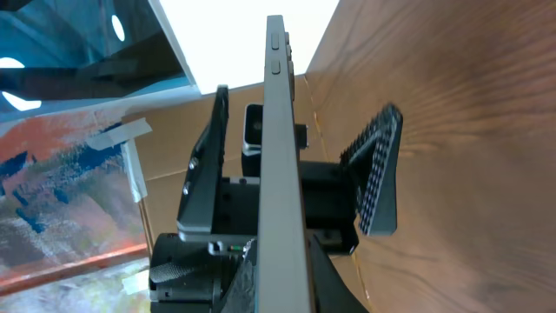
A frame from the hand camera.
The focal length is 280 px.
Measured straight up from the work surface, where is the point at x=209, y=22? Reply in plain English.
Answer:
The point at x=209, y=22 is 274 millimeters above the work surface.
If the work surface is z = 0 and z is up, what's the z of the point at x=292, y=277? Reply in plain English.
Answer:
Relative to the work surface, the height of the point at x=292, y=277 is 273 millimeters.
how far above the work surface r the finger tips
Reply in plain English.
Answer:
To bring its tips level with the work surface, the hand must descend 275 millimeters.
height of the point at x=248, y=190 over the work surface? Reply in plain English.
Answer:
Relative to the work surface, the height of the point at x=248, y=190 is 278 millimeters.
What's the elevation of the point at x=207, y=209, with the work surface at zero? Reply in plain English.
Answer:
Relative to the work surface, the height of the point at x=207, y=209 is 303 millimeters.
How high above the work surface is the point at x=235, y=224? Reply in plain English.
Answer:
Relative to the work surface, the height of the point at x=235, y=224 is 290 millimeters.
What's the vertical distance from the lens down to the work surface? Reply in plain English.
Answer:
The camera is 278 millimeters above the work surface.
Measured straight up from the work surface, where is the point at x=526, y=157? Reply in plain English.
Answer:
Measured up from the work surface, the point at x=526, y=157 is at 0 millimeters.
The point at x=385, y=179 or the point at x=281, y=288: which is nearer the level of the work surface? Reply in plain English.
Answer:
Of the point at x=385, y=179 and the point at x=281, y=288, the point at x=385, y=179 is lower.
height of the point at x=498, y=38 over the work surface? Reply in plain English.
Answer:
The point at x=498, y=38 is 0 millimeters above the work surface.
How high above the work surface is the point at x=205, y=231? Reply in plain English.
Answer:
The point at x=205, y=231 is 306 millimeters above the work surface.
